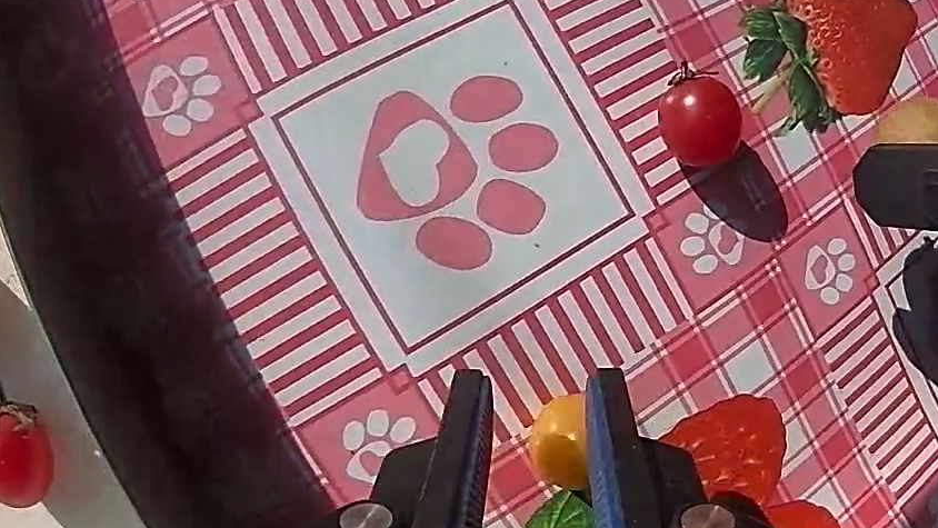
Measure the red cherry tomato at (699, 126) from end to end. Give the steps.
Actual size ≈ 2.2 cm
Opposite edges: (699, 75), (699, 167)
Size in the image = 167 - 75 = 92 px
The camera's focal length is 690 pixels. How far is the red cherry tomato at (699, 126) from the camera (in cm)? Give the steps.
Distance from the camera = focal length · actual size / size in the image = 690 · 2.2 / 92 = 16.5 cm
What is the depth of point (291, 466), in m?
0.14
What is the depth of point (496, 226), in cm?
15.8
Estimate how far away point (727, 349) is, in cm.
17.1
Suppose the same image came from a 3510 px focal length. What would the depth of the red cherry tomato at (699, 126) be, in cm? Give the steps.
Distance from the camera = focal length · actual size / size in the image = 3510 · 2.2 / 92 = 83.9 cm
